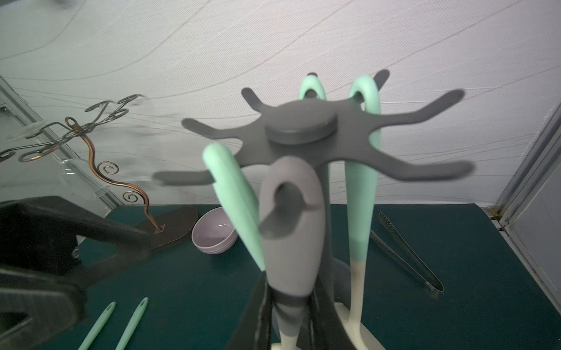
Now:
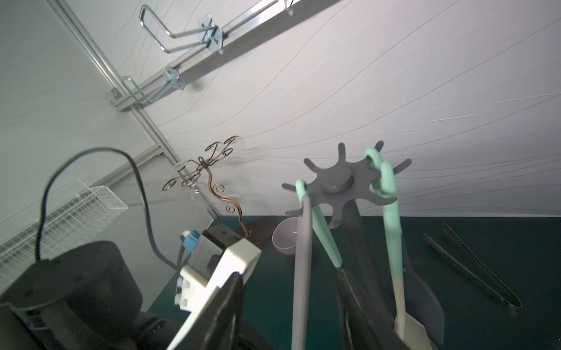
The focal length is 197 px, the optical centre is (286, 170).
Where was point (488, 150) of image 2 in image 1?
[424, 139]
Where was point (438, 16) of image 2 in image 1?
out of view
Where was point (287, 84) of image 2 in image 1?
[215, 25]
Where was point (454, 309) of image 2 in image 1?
[387, 300]
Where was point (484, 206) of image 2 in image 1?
[412, 194]
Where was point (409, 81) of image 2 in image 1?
[364, 49]
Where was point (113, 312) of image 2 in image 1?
out of view
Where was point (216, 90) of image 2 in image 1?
[99, 14]
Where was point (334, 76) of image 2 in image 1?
[280, 26]
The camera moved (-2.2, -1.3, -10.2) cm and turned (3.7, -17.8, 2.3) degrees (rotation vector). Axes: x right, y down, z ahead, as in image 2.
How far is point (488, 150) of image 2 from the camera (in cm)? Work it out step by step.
In image 1: (424, 139)
Lens distortion: small
Corrected for the turn = (424, 139) rotated by (-3.7, 17.8, -2.3) degrees = (541, 135)
Shift in x = 541 − 488 = 53 px
Pixels from centre = 541 − 286 = 255 px
Depth = (focal length × move right − pixels from centre × move ahead) ÷ shift = (197 × (-2.2) − 255 × (-10.2)) ÷ 53 = (-433.4 − (-2601)) ÷ 53 = 2167.6 ÷ 53 = 40.9 cm
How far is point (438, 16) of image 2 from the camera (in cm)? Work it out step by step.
In image 1: out of view, so can't triangulate
Depth by eye ≈ 32.9 cm
